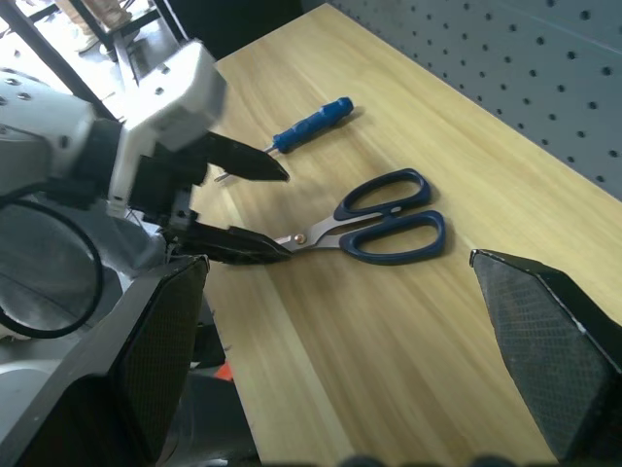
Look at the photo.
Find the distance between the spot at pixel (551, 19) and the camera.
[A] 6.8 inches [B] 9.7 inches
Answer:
[B]
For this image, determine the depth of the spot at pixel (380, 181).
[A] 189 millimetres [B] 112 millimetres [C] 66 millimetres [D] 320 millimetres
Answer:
[D]
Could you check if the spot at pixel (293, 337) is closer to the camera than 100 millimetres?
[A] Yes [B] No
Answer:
[B]
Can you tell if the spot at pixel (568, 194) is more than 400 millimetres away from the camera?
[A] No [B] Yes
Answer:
[A]
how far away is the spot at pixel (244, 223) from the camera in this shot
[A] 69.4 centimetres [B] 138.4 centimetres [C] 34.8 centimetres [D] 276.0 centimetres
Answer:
[C]
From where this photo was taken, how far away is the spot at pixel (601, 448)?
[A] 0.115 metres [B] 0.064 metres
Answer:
[B]
